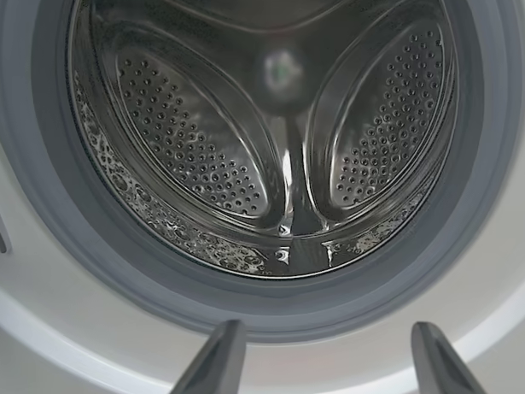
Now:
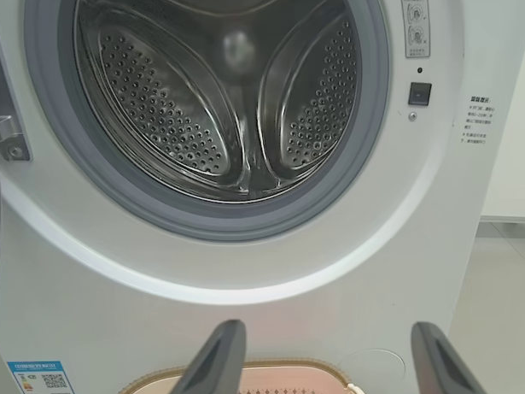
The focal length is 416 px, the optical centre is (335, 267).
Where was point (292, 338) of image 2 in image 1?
out of view
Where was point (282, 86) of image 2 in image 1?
[335, 114]
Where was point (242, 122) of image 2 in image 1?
[284, 157]
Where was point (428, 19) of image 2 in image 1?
out of view
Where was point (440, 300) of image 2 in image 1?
out of view
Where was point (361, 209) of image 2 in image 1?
[458, 301]
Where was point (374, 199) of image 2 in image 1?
[477, 288]
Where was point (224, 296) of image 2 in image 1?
out of view
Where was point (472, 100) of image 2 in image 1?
out of view
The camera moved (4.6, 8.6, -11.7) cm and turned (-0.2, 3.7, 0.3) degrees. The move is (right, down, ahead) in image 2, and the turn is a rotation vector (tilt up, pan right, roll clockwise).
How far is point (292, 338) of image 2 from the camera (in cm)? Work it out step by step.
In image 1: out of view, so can't triangulate
Depth ≈ 50.6 cm
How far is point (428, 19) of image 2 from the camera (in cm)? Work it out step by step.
In image 1: out of view, so can't triangulate
Depth ≈ 35.0 cm
